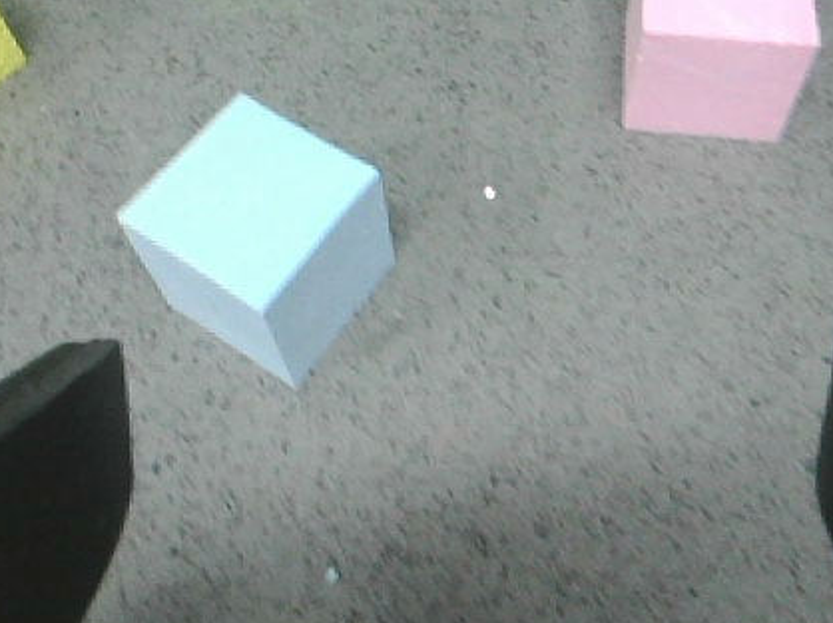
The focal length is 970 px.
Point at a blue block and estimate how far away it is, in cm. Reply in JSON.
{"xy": [260, 231], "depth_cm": 30.5}
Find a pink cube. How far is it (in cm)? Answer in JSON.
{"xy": [720, 26], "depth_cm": 35.2}
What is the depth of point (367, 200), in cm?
31.9
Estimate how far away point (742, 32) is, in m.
0.350
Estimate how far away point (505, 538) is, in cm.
31.1
